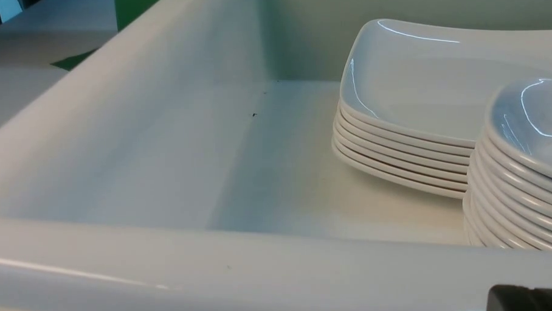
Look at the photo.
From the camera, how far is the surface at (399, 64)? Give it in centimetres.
49 cm
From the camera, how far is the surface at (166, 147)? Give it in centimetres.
33 cm
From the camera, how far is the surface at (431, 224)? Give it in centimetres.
38 cm
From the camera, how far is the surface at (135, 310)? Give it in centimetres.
14 cm
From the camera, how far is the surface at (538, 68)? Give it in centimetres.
49 cm
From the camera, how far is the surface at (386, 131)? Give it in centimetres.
37 cm
